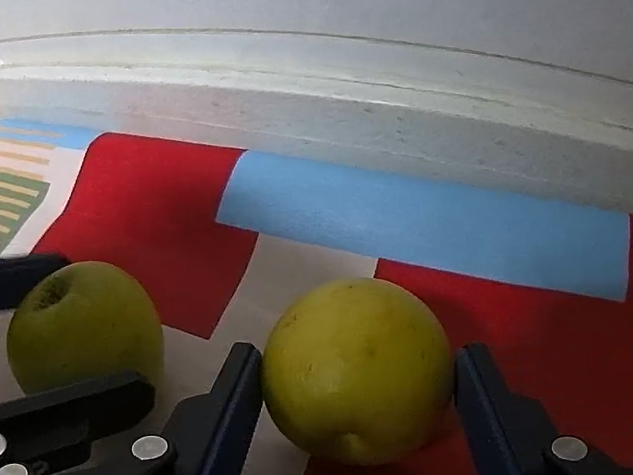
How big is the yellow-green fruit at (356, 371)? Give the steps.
Actual size ≈ 4.5 cm
Edges: (262, 371), (452, 371)
Apparent size = 452 − 262 = 190 px
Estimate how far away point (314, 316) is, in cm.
11.2
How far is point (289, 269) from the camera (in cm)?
17.5
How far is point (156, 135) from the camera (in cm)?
22.4
